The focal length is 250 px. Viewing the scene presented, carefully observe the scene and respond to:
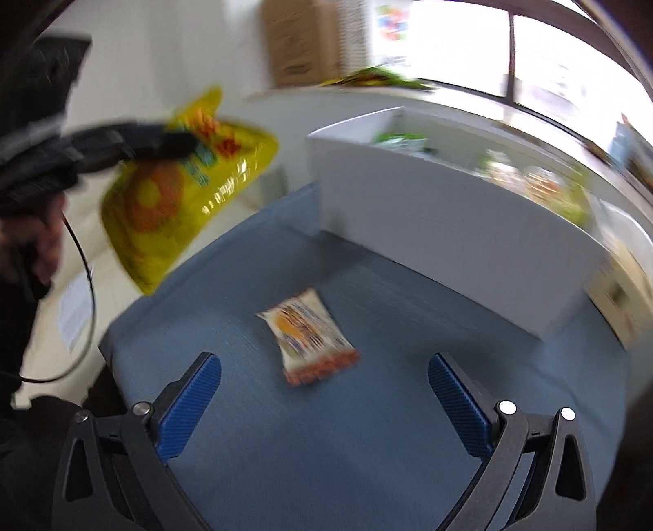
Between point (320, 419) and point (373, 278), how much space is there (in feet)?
0.46

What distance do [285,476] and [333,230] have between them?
247 millimetres

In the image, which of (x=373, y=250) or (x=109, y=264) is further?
(x=109, y=264)

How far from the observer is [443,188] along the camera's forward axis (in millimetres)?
162

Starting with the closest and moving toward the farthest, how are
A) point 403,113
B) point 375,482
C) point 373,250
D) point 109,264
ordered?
point 375,482 → point 373,250 → point 403,113 → point 109,264

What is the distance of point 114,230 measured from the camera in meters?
0.12

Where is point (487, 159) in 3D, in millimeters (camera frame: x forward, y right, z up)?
(257, 225, 168)

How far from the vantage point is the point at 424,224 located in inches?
7.72

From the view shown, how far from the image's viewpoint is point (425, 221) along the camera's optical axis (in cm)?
19.3

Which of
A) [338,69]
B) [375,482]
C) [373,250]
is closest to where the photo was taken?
[375,482]

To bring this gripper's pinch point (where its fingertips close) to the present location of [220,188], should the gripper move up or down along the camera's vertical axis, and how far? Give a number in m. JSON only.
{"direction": "up", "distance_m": 0.087}

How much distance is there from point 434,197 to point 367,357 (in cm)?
13.7

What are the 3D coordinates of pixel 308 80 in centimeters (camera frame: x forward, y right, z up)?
(59.9, -4.2, 63.3)

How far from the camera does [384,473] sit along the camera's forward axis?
0.13m

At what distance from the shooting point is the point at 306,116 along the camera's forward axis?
546 mm

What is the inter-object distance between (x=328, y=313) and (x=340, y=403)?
0.270 feet

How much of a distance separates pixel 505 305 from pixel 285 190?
0.80m

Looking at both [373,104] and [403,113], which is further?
[373,104]

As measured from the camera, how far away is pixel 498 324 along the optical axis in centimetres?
19.2

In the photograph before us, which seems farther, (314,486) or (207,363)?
(314,486)

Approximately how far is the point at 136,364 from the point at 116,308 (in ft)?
2.00

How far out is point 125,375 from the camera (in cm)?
19.2

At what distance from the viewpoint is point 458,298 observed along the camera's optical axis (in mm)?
217

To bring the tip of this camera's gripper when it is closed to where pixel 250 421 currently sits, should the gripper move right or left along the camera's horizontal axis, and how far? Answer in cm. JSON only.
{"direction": "left", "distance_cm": 5.6}

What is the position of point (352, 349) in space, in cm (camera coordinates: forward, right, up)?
(19.5, 2.4, -5.3)

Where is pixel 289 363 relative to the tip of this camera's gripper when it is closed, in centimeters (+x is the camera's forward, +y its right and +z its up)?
(5.4, -2.6, -2.5)

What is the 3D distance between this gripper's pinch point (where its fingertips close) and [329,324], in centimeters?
7.5
